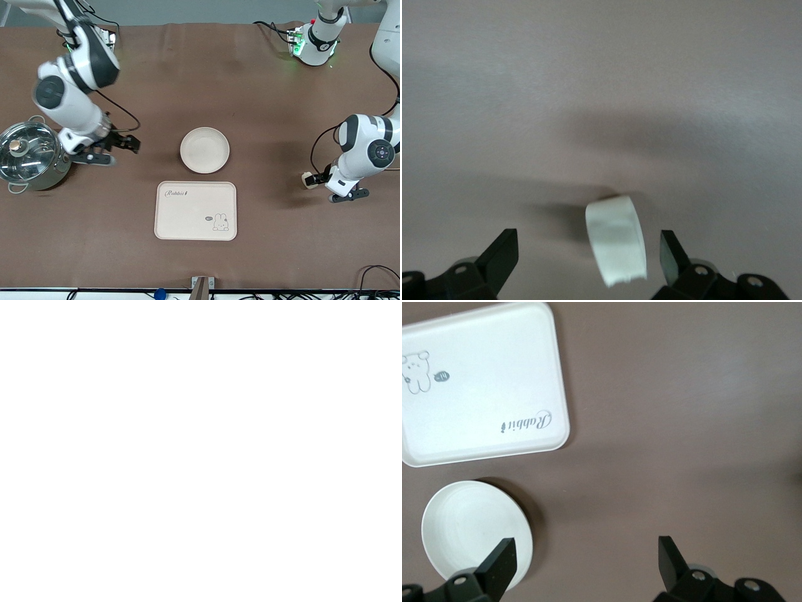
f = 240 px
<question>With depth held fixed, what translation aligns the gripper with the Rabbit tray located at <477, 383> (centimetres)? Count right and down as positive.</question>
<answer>(-18.6, -14.3)</answer>
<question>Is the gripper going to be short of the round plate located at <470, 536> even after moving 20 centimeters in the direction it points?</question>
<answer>yes</answer>
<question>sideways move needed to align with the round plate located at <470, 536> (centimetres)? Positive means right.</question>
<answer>-22.1</answer>
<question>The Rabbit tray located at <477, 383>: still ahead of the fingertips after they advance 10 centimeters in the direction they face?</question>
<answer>yes</answer>
